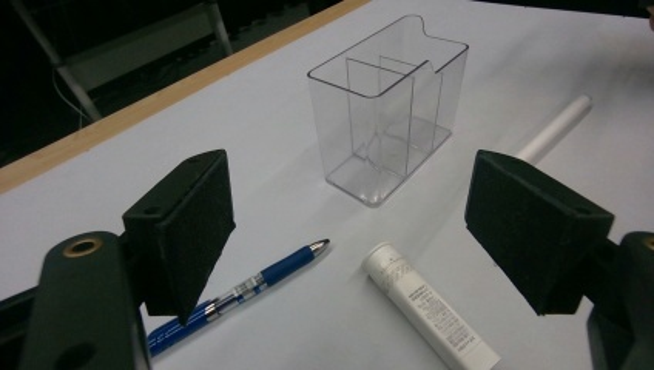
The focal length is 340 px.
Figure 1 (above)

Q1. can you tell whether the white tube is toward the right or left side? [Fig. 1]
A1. Right.

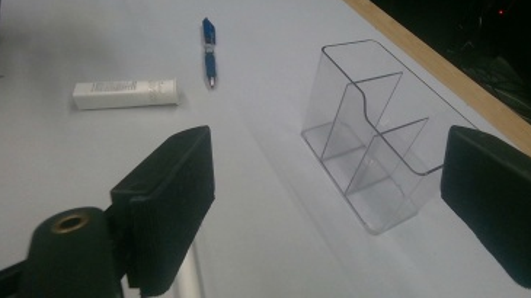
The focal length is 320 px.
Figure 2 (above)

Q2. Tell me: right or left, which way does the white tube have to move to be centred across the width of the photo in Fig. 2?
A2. Right.

